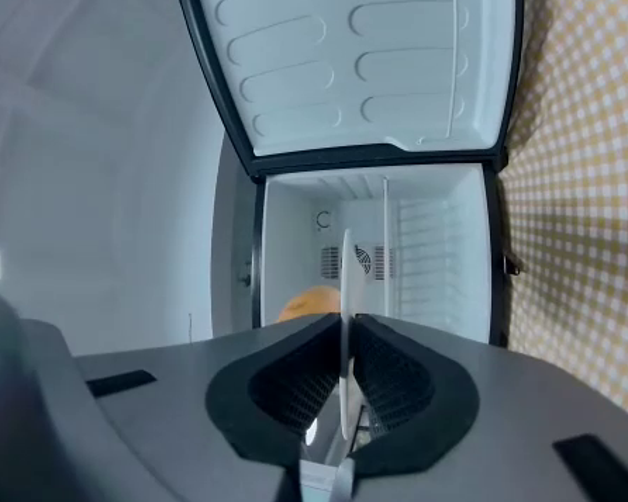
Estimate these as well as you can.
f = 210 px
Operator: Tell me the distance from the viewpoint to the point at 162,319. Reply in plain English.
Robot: I'd say 168.8 centimetres.
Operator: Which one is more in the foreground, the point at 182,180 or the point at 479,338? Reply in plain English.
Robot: That would be the point at 479,338.
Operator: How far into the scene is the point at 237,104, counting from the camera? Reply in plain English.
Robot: I'd estimate 29.0 centimetres.
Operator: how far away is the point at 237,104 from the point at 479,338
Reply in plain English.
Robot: About 58.2 centimetres, straight-line.
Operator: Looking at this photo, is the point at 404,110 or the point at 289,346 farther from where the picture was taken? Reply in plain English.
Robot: The point at 404,110 lies farther out.
